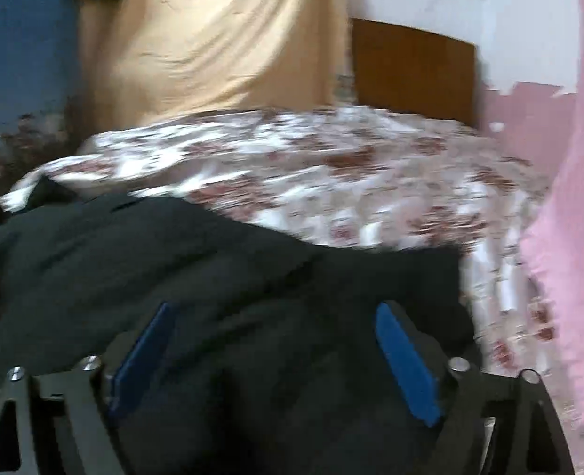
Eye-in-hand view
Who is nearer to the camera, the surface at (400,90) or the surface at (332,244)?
The surface at (332,244).
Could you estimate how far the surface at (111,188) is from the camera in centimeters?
Around 46.4 centimeters.
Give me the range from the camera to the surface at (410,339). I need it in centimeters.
Around 8.7 centimeters.
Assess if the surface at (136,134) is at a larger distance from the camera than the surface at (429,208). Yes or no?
Yes.
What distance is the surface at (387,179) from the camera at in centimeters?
Around 59.0 centimeters.
